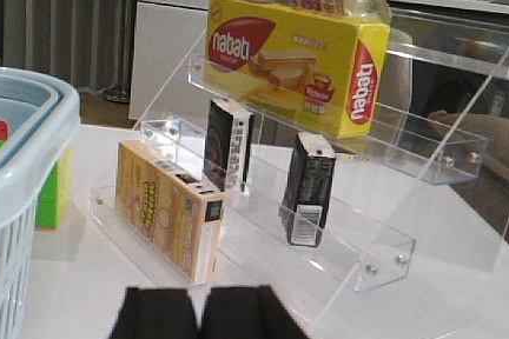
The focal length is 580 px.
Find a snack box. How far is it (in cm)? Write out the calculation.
Pixel: (303, 64)
Edges: (281, 116), (301, 8)
Apparent span = sqrt((301 - 281)**2 + (116 - 8)**2) = 110 px
Real span ~ 9.2 cm
Depth = focal length * real span / apparent span = 580 * 9.2 / 110 = 48.5 cm
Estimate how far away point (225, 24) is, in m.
0.56
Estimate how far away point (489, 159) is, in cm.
41.7
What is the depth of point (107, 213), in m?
0.61
